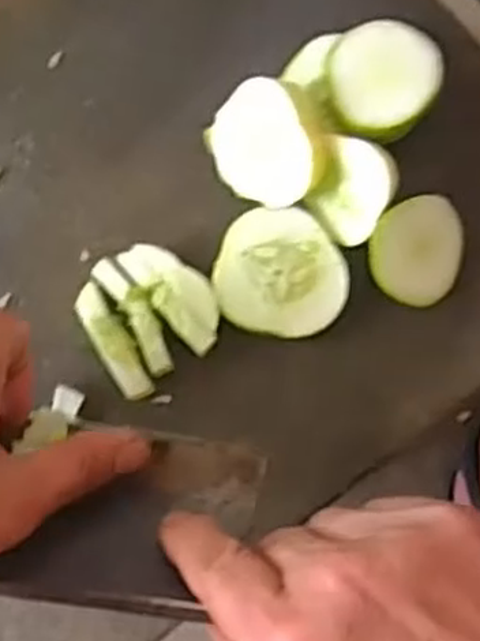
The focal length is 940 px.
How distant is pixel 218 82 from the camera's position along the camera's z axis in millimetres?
422

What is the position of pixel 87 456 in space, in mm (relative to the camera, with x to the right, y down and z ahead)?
(-54, 48, 332)

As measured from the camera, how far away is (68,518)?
1.105ft

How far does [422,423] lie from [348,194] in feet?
0.326

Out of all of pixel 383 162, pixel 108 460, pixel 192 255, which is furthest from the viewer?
pixel 192 255

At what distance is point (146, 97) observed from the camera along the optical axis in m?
0.426

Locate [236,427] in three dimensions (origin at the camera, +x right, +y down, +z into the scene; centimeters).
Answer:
(-0.1, 4.5, 39.5)

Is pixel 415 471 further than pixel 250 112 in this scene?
Yes

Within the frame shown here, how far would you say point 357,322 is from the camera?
0.398 meters

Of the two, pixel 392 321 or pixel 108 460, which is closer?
pixel 108 460

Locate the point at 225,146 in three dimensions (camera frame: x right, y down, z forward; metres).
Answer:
(-0.006, -0.074, 0.405)

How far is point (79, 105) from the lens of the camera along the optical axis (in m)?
0.427

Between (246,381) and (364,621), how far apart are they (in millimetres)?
165

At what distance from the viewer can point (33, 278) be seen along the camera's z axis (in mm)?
417

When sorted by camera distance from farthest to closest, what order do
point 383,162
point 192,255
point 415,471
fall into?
point 415,471 → point 192,255 → point 383,162

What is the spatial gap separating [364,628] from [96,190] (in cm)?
24.4

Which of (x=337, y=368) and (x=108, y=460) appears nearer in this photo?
(x=108, y=460)

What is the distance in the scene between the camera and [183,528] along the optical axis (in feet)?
1.018

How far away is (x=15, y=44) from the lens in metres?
0.430

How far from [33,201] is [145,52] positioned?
0.084m

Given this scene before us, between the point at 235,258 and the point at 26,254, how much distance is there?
0.318ft

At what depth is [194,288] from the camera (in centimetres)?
39.5

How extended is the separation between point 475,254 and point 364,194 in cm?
5.7
